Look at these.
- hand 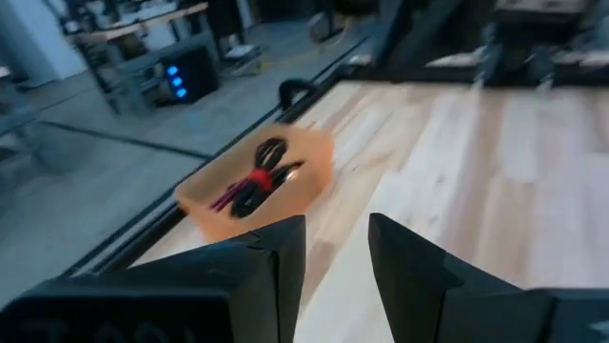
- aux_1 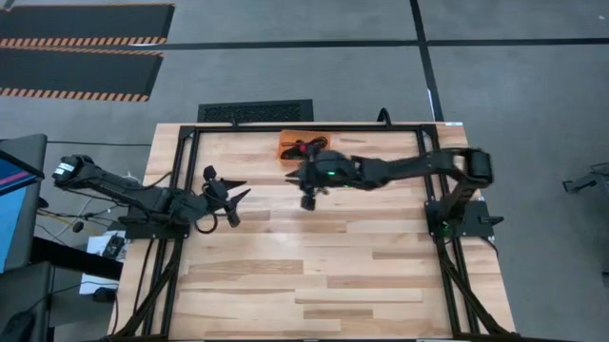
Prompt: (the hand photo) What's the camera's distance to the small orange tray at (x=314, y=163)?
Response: 38.9 cm

